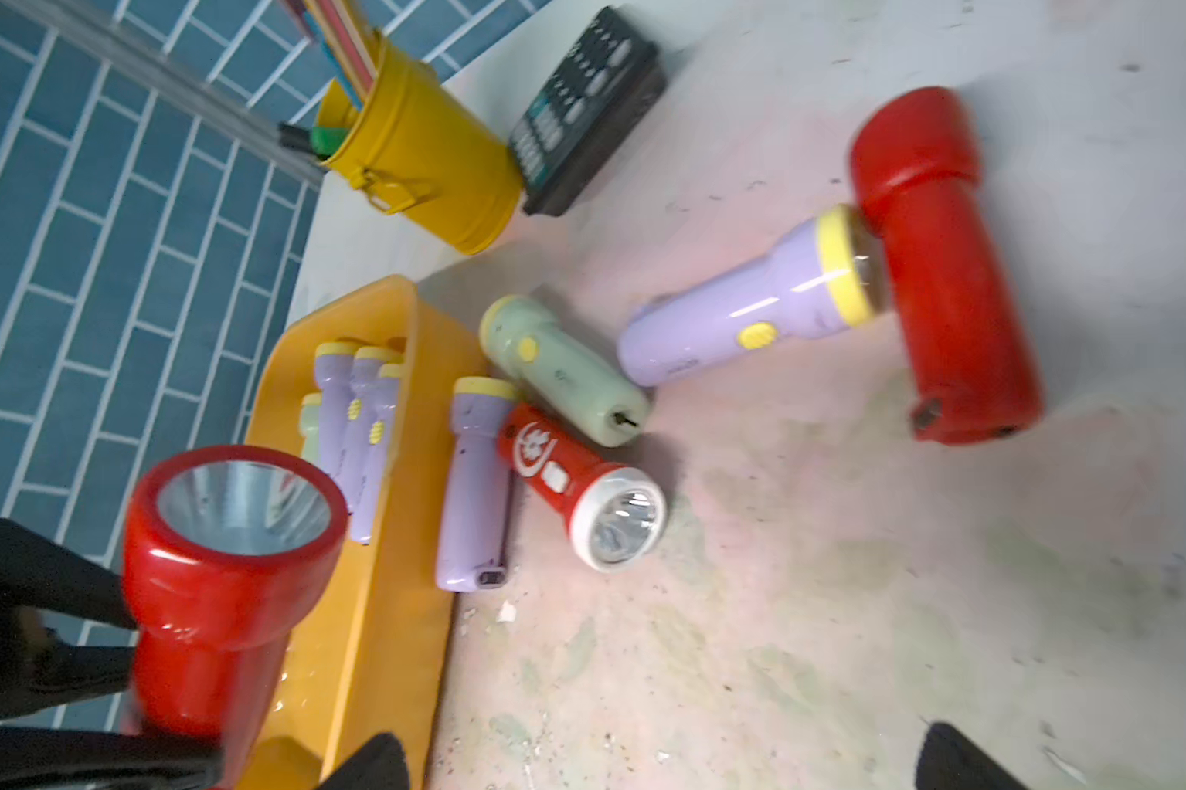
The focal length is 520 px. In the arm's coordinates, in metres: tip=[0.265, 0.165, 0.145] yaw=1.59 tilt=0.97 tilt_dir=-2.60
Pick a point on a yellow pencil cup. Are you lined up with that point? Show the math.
Yellow pencil cup: pixel (421, 157)
Spot straight below the gripper: (856, 698)
Error right in the picture ≈ -0.234 m
Error up in the picture ≈ 0.316 m
Picture right, in the arm's axes = (cos(yaw), sin(yaw)) = (cos(1.59), sin(1.59)) = (-0.019, 1.000)
Picture up, in the arm's axes = (-sin(yaw), cos(yaw)) = (-1.000, -0.019)
Move = error right × picture right + error up × picture up = -0.234 × (-0.019, 1.000) + 0.316 × (-1.000, -0.019) = (-0.312, -0.240) m
New position = tip + move = (0.265, 0.165) + (-0.312, -0.240) = (-0.047, -0.075) m
Distance to move = √((-0.312)² + (-0.240)²) = 0.394 m
Lined up (within 0.02 m)? 0.394 ≥ 0.02, so no
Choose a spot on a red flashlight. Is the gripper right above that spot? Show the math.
Red flashlight: pixel (236, 514)
Spot straight below the gripper: (856, 698)
Error right in the picture ≈ -0.099 m
Error up in the picture ≈ 0.045 m
Picture right, in the arm's axes = (cos(yaw), sin(yaw)) = (cos(1.59), sin(1.59)) = (-0.019, 1.000)
Picture up, in the arm's axes = (-sin(yaw), cos(yaw)) = (-1.000, -0.019)
Move = error right × picture right + error up × picture up = -0.099 × (-0.019, 1.000) + 0.045 × (-1.000, -0.019) = (-0.043, -0.100) m
New position = tip + move = (0.265, 0.165) + (-0.043, -0.100) = (0.222, 0.065) m
Distance to move = √((-0.043)² + (-0.100)²) = 0.109 m
Lined up (within 0.02 m)? 0.109 ≥ 0.02, so no
